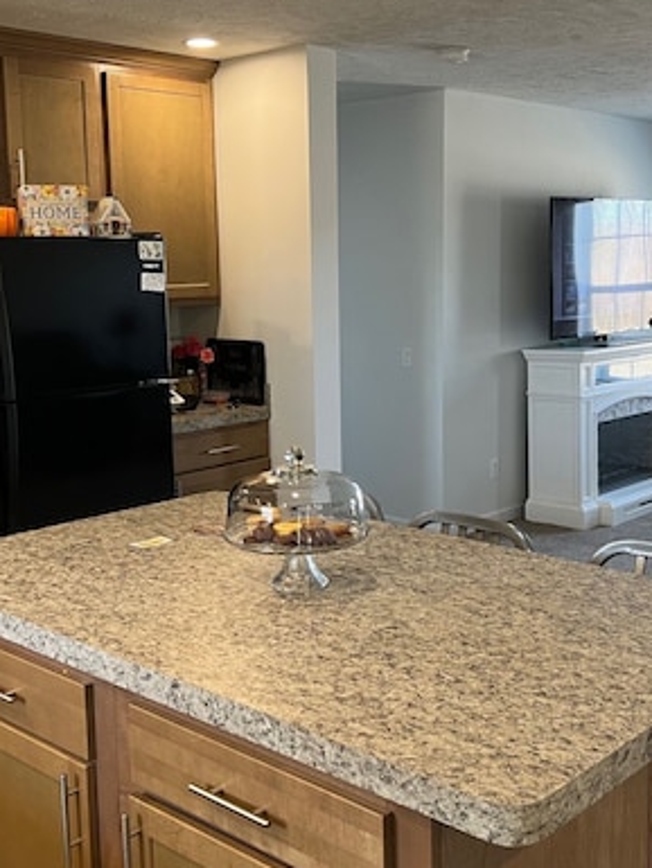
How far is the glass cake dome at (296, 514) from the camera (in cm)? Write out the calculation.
Edges: (233, 486), (329, 583)
True span ≈ 25.4 cm
Span in pixels = √((329 − 233)² + (583 − 486)²) = 136 px
Focal length ≈ 1090 px
Depth = focal length × true span ÷ span in pixels = 1090 × 25.4 ÷ 136 = 203.6 cm
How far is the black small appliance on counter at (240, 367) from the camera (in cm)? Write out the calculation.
Edges: (237, 339), (237, 403)
True span ≈ 27.6 cm
Span in pixels = 403 − 339 = 64 px
Depth = focal length × true span ÷ span in pixels = 1090 × 27.6 ÷ 64 = 470.1 cm
